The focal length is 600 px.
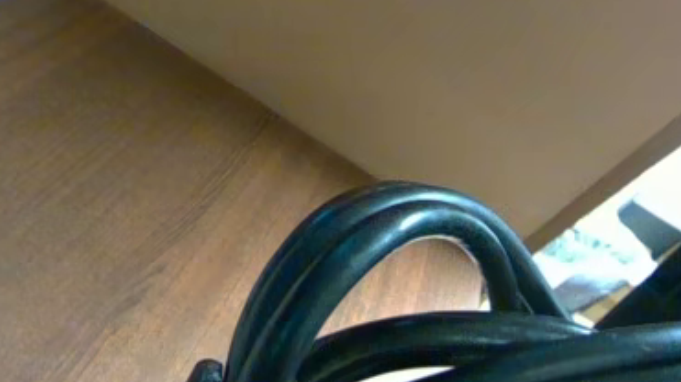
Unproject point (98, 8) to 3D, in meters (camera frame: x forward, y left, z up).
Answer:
(0.875, 0.374, 0.283)

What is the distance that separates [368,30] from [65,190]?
45.8 centimetres

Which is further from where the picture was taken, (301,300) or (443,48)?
(443,48)

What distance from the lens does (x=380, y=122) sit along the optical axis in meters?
0.902

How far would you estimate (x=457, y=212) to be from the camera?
0.111m

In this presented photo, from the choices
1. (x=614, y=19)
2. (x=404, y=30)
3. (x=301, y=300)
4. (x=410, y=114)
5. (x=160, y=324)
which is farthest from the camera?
(x=410, y=114)

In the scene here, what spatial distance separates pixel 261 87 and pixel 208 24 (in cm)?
12.5

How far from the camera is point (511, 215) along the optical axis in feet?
3.056

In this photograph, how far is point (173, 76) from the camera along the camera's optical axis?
0.859 meters

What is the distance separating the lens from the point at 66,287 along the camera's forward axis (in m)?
0.551

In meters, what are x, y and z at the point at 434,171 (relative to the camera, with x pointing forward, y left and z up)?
(0.923, -0.136, 0.029)

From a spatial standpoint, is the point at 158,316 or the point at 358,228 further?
the point at 158,316

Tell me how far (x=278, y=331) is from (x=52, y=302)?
0.527 meters

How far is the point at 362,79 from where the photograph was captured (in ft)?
2.870

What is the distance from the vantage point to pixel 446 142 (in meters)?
0.893

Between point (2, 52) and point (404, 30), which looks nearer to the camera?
point (2, 52)

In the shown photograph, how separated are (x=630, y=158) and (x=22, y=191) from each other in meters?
0.755

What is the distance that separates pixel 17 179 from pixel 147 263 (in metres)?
0.168

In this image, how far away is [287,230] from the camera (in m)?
0.767

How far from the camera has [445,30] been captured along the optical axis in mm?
813

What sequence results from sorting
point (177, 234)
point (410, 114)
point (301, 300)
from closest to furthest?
point (301, 300) < point (177, 234) < point (410, 114)

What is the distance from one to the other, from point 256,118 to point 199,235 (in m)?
0.268

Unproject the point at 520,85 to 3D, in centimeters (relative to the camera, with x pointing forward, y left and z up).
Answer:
(82.6, -23.3, 14.0)
